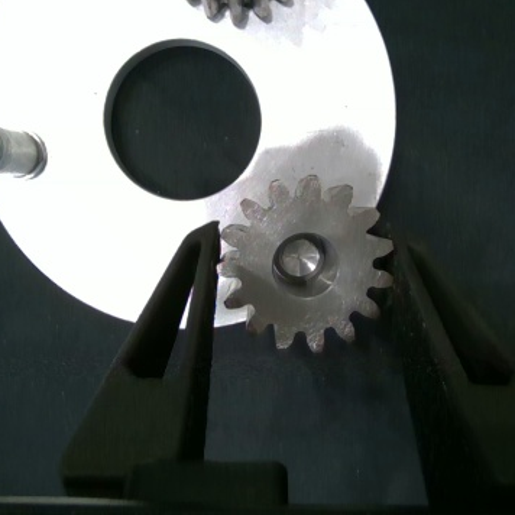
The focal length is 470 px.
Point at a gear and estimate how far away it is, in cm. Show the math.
Location: (304, 255)
Edges: (305, 178), (305, 332)
Span in the image = 332 - 178 = 154 px
Actual span ~ 3.8 cm
Distance from the camera = focal length * actual span / span in the image = 470 * 3.8 / 154 = 11.6 cm
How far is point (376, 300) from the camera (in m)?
0.153
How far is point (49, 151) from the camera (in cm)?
15.0
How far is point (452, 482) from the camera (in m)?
0.077
